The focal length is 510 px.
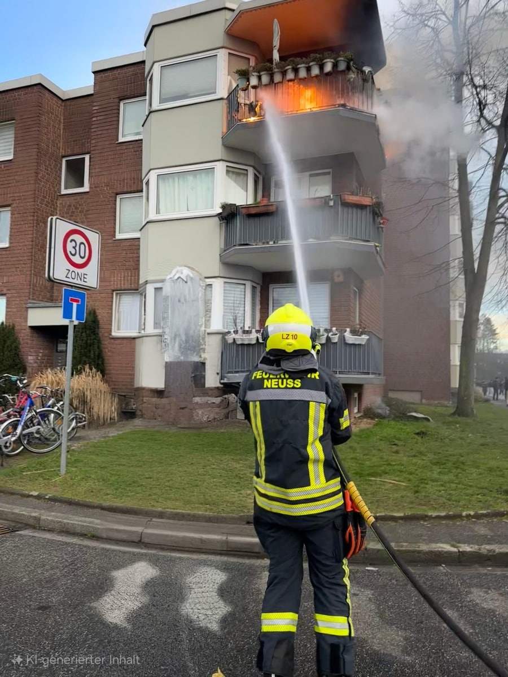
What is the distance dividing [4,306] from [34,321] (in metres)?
1.43

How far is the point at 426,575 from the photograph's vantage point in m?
3.98

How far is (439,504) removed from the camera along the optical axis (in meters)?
5.46

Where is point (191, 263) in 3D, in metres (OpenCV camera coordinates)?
(-1.51, -1.81, 12.30)

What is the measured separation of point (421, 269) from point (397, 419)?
13679mm

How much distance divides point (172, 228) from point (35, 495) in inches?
318

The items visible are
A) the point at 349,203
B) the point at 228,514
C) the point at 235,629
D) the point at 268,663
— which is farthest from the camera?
the point at 349,203

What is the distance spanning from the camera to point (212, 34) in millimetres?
12672

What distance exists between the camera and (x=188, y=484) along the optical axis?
20.3ft

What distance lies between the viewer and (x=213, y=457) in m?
7.71

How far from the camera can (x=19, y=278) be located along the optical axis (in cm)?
1478

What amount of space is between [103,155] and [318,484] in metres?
14.5

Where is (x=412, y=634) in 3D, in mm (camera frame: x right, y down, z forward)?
(947, 1769, 3051)

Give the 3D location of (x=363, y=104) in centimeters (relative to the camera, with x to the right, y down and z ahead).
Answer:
(246, -525, 1145)

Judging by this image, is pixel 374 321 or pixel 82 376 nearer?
pixel 82 376

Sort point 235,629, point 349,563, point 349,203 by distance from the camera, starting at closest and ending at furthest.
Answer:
1. point 235,629
2. point 349,563
3. point 349,203

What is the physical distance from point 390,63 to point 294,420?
14.1m

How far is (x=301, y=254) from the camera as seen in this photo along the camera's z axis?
1164 centimetres

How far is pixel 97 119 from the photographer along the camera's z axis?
14961 millimetres

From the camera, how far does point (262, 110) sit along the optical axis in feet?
38.3

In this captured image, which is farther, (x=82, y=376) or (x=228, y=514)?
(x=82, y=376)

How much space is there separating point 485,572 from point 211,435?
238 inches

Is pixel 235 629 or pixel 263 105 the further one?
pixel 263 105
